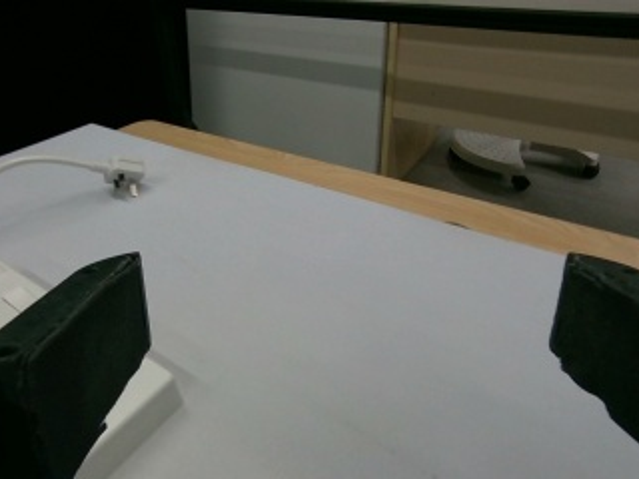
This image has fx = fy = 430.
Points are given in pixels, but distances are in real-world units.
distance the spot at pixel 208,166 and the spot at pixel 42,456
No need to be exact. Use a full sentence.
The straight-line distance between the spot at pixel 208,166 and the spot at pixel 42,456 is 486 mm.

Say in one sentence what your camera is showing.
A white plug on a cable and part of a white plastic object rest on a pale tabletop, with two dark gripper fingers at the sides of the view.

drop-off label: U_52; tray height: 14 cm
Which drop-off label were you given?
The label is U_52.

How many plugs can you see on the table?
There is one plug on the table.

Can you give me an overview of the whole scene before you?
Your two dark gripper fingers are open over a table with a pale surface and a wooden edge. On the left there is a white cable ending in a plug, and a white plastic object is partly hidden behind a finger. Beyond the table are light panels and what looks like the wheeled base of a chair on a dark floor.

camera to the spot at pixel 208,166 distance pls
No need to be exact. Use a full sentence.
The distance between the camera and the spot at pixel 208,166 comes out to 520 mm.

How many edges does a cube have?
Twelve edges.

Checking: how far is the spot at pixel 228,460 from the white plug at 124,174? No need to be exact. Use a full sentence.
The spot at pixel 228,460 and the white plug at 124,174 sit about 331 mm from each other.

